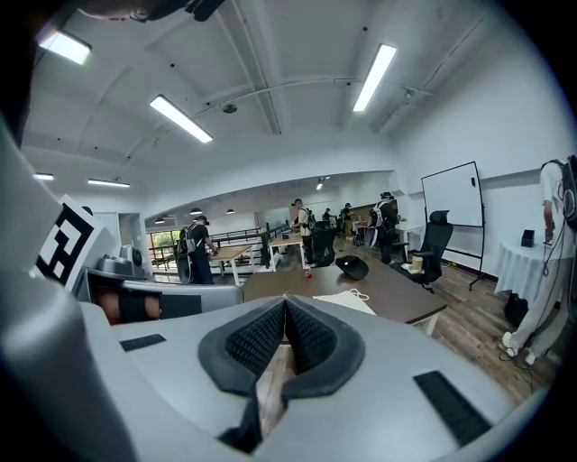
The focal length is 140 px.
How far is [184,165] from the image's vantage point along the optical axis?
3142 millimetres

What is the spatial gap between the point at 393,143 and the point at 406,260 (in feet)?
9.533

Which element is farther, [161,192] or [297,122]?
[161,192]

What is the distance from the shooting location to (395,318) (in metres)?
0.423

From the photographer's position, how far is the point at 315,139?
112.09 inches

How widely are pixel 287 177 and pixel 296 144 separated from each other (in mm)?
835

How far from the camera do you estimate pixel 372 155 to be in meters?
2.715

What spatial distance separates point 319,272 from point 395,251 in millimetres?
3295

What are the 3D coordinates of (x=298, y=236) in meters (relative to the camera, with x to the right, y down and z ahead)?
(0.312, 0.236, 3.541)

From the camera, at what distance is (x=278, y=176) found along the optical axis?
2.995 meters

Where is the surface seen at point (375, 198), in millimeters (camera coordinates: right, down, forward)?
(3021, -1018, 4106)

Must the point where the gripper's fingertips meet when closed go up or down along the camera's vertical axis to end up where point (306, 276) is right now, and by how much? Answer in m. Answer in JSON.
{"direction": "down", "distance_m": 0.322}

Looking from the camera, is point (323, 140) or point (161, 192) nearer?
point (323, 140)

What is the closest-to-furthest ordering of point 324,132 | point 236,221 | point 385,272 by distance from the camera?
point 385,272 < point 324,132 < point 236,221

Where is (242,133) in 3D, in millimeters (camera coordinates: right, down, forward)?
(-1101, -2353, 2922)

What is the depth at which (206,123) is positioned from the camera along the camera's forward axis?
2.200 meters

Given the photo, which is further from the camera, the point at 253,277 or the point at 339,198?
the point at 339,198

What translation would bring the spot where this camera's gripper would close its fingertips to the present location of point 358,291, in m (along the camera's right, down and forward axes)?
(0.421, 0.318, 0.586)

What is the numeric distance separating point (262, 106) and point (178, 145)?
2.446 metres

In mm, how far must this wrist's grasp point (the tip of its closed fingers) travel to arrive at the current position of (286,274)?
1110

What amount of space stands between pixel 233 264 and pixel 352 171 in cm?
313.9

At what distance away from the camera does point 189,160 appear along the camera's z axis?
3109 millimetres

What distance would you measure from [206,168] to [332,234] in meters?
3.483

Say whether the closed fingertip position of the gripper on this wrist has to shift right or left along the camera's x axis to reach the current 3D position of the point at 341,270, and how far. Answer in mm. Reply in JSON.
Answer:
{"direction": "right", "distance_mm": 458}

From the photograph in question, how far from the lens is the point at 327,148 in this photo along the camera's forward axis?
2839 mm

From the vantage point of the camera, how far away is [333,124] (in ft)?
9.018

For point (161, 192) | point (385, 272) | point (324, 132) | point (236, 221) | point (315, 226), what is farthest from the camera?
point (236, 221)
